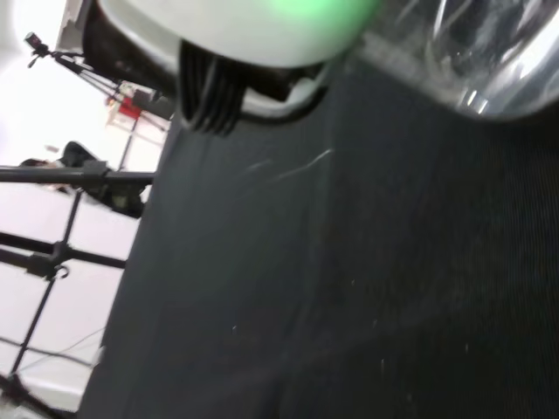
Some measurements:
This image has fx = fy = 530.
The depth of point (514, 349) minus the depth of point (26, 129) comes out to -188 in.
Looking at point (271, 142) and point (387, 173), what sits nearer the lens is point (387, 173).
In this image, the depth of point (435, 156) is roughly 6 in.
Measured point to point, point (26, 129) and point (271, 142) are 204 in apart.
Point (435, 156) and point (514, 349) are 3 in apart.
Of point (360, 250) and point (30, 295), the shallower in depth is point (360, 250).
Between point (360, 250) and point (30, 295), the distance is 85 in.
